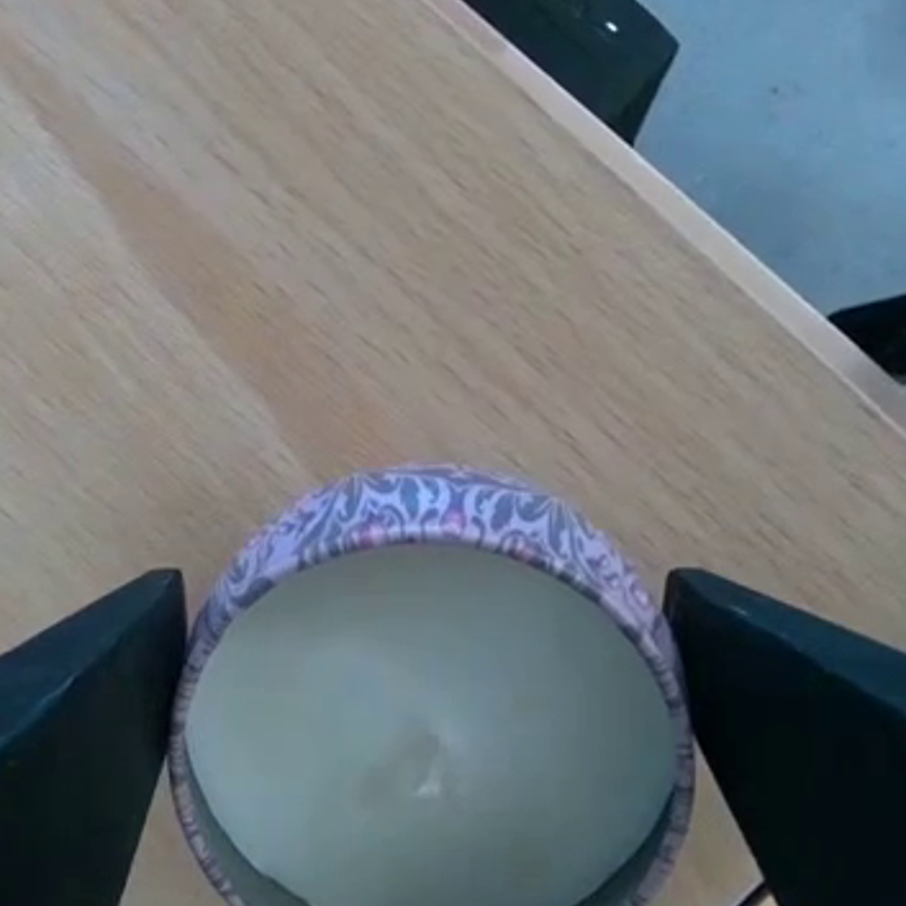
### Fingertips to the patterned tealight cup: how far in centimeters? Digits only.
1.7

